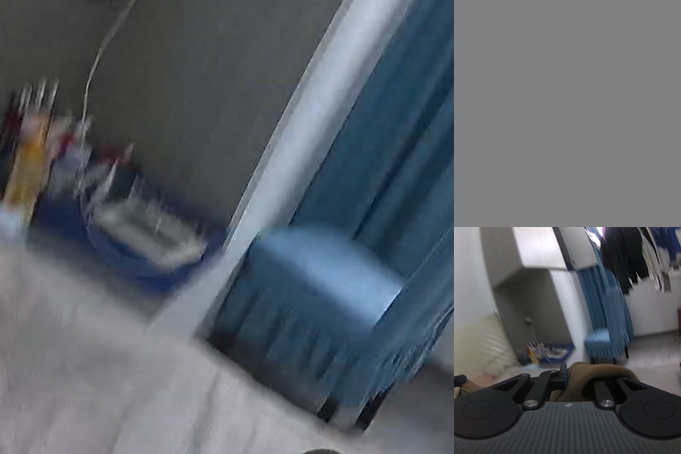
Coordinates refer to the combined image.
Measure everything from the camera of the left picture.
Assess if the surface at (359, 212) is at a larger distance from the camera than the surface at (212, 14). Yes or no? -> yes
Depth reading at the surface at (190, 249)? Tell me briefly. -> Estimated at 1.28 m.
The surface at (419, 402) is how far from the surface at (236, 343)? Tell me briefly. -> 0.85 m or so.
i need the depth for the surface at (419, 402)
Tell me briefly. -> Close to 2.24 m.
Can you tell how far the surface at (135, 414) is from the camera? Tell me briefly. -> Somewhere near 0.63 m.
